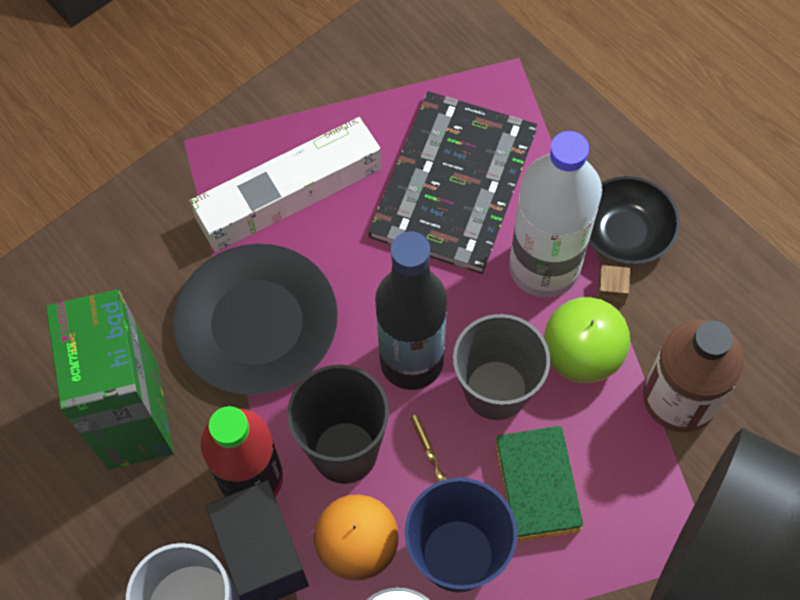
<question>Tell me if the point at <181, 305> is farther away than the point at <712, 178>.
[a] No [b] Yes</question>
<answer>a</answer>
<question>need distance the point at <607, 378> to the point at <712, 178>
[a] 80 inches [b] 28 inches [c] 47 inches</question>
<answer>c</answer>
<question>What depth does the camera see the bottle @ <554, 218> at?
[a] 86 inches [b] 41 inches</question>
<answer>b</answer>
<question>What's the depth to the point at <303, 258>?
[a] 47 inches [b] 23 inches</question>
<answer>a</answer>
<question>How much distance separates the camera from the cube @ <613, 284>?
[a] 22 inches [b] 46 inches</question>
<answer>b</answer>
